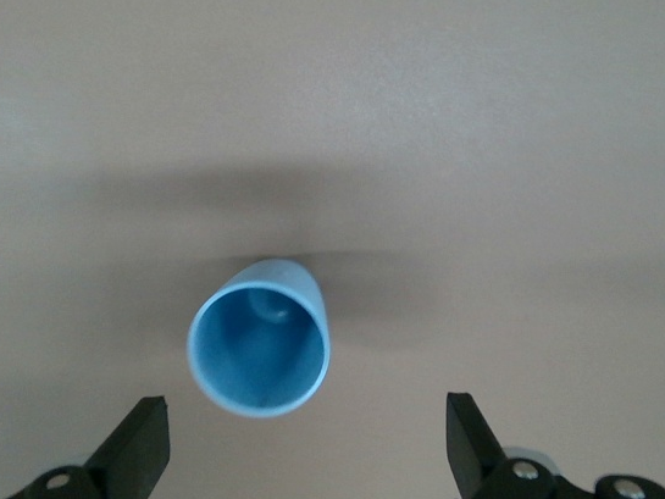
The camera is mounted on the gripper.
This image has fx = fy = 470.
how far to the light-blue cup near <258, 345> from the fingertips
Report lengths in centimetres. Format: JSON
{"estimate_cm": 16.9}
